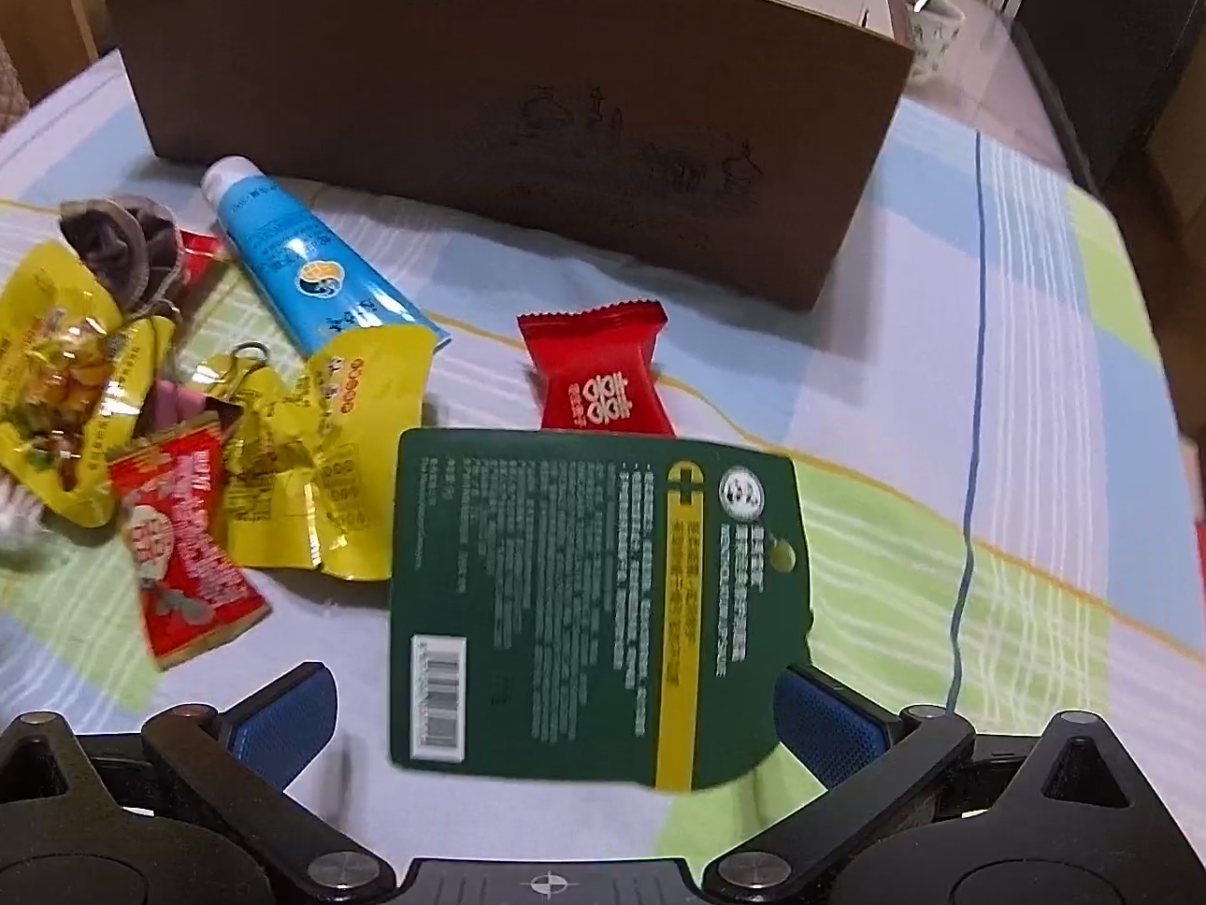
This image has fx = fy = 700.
Prompt: To pick up the dark green card packet at pixel <597, 603>, how wide is it across?
Response: The dark green card packet at pixel <597, 603> is approximately 11.2 cm in width.

Prompt: how far the white cup at pixel <939, 33> from the dark green card packet at pixel <597, 603>
Response: The estimated distance from the dark green card packet at pixel <597, 603> to the white cup at pixel <939, 33> is 45.2 cm.

